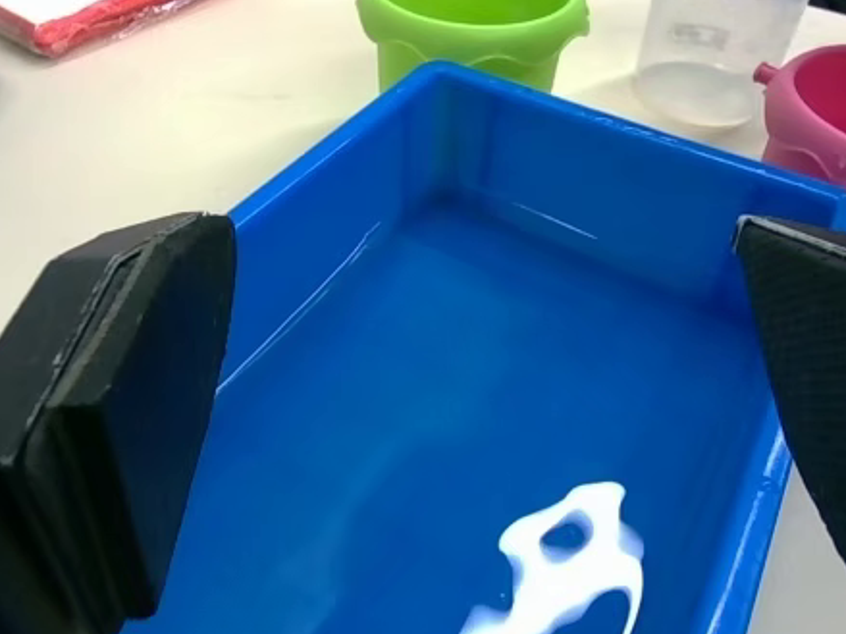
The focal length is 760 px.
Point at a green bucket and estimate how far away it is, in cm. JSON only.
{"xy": [490, 8], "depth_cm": 39.7}
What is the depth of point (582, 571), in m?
0.224
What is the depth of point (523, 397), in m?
0.277
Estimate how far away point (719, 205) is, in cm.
28.7
